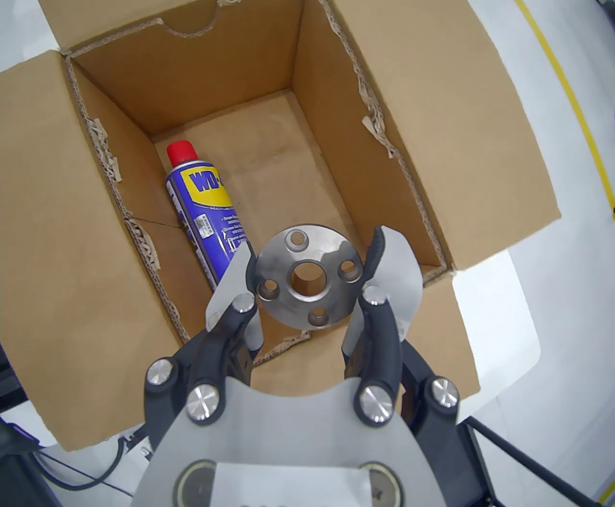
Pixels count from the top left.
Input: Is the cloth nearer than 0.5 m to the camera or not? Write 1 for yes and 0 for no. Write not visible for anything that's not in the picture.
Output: not visible
Input: Find a spray can and give the pixel. Write not visible for anything that's not in the picture.
Output: (x=207, y=211)
Input: How far away from the viewer does pixel (x=310, y=211) sit? A rough figure will do.
Output: About 0.35 m.
Input: How far does pixel (x=369, y=86) lie from the point of view of this shot? A rough figure will do.
Output: About 0.20 m.
